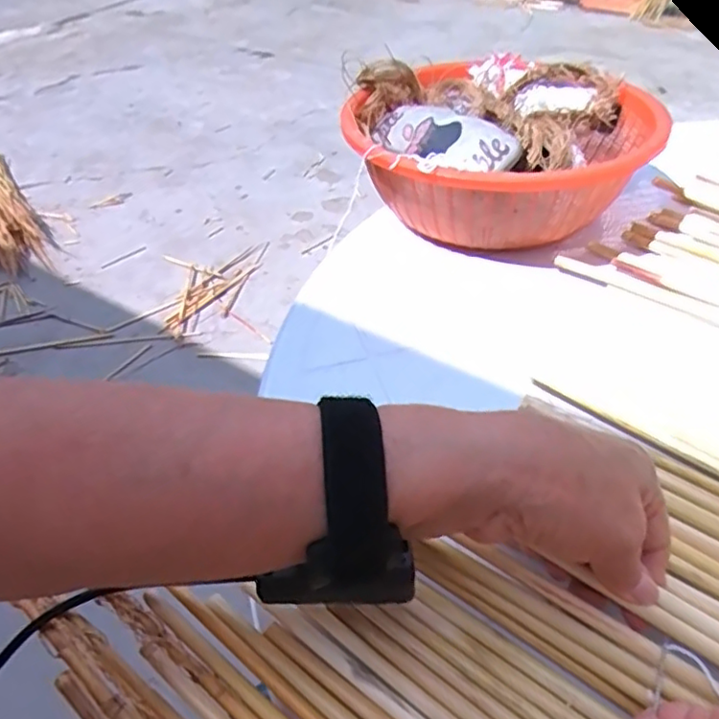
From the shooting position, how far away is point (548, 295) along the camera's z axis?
0.547 meters

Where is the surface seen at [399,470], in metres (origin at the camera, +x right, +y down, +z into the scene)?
(0.014, 0.039, 0.219)

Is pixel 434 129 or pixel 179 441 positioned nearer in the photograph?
pixel 179 441

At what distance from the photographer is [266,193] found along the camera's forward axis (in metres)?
1.954

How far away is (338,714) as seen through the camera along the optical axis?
10.72 inches

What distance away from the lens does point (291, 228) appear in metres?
1.807

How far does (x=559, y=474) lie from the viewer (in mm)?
225

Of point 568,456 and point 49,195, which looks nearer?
point 568,456

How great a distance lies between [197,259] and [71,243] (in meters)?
0.441

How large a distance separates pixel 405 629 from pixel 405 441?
125 millimetres

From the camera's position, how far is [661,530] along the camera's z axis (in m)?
0.272

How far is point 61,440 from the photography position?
0.199 m

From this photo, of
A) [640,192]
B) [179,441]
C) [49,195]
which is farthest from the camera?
[49,195]

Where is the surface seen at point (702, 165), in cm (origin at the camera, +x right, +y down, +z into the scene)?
(32.8, -18.6, 60.3)

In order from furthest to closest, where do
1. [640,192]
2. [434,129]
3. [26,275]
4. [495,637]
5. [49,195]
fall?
1. [49,195]
2. [26,275]
3. [640,192]
4. [434,129]
5. [495,637]

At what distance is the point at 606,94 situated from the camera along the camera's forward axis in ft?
1.767

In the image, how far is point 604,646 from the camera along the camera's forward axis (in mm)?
273

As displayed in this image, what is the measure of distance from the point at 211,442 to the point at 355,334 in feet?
0.833

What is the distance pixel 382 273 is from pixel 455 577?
35.2cm

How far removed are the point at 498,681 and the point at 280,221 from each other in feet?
5.441

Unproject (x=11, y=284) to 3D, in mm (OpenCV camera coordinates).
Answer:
(-972, -210, 1724)

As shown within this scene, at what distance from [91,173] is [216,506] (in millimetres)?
2145

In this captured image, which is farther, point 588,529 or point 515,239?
point 515,239
